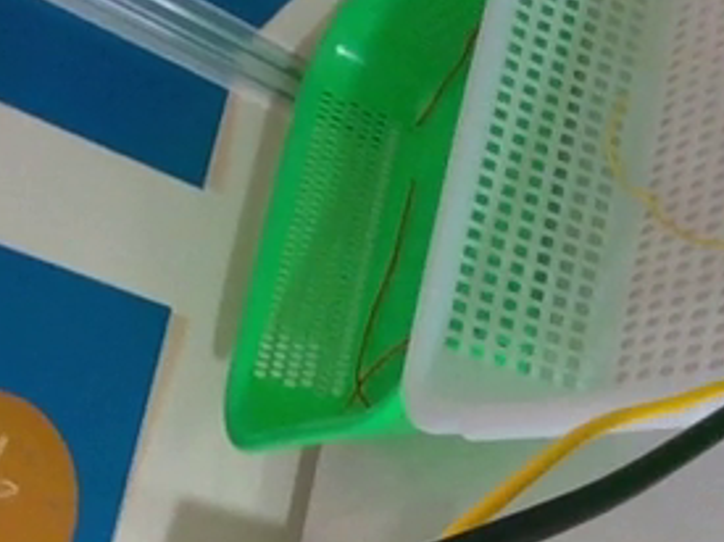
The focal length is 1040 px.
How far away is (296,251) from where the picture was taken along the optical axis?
0.797m

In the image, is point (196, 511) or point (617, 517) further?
point (196, 511)

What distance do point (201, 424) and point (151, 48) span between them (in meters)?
0.318

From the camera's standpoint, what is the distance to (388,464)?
0.721 m

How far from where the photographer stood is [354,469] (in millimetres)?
759

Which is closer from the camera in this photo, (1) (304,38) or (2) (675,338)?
(2) (675,338)

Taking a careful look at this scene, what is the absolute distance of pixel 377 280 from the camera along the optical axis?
2.671 ft

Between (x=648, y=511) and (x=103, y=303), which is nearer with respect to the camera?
(x=648, y=511)

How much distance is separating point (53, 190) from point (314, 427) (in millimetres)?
322

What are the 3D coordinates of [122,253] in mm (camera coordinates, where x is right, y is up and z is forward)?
(-190, 12, 832)

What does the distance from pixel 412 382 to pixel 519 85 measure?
0.182 metres

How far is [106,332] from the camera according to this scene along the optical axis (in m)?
0.807

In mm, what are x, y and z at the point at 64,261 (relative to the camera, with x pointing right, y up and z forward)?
(-229, 6, 805)

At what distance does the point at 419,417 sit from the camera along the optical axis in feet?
1.668

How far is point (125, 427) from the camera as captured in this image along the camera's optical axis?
2.607 feet

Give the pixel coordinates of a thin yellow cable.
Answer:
(538, 459)

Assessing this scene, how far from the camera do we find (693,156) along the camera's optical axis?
1.842 ft

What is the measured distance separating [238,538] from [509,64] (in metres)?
0.440

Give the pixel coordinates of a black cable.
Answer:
[598,495]
